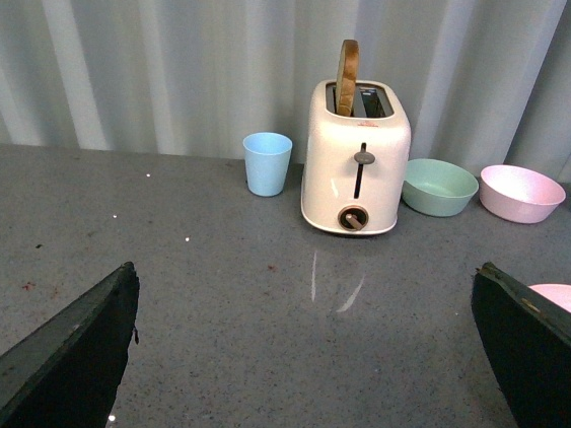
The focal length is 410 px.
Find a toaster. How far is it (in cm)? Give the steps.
Pixel: (356, 153)
Edge pixels: (306, 152), (406, 163)
Size in the image = sqrt((406 - 306)**2 + (163 - 152)**2) = 101 px
Real size ~ 12.7 cm
Depth = focal length * real size / size in the image = 410 * 12.7 / 101 = 51.6 cm
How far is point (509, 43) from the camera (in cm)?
59.5
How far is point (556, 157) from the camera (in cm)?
68.5
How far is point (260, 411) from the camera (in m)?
0.352
